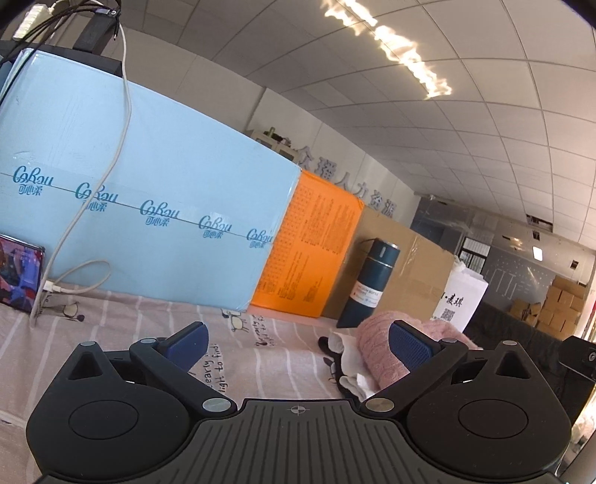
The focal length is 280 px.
Question: Which would the camera see as farther away: point (x=219, y=291) or point (x=350, y=252)?
Answer: point (x=350, y=252)

Question: Which would the camera see as farther away: point (x=276, y=205) or point (x=263, y=131)?
Answer: point (x=263, y=131)

Question: Which would the camera see as farther away: point (x=408, y=54) or point (x=82, y=177)?
Answer: point (x=408, y=54)

Question: Tell me the distance from the camera to point (x=296, y=375). Roughly is fine.
Answer: 316 mm

Question: Taking depth into account, what's the distance between point (x=219, y=291) and point (x=82, y=177)? Roughly is fine.
Answer: 262 mm

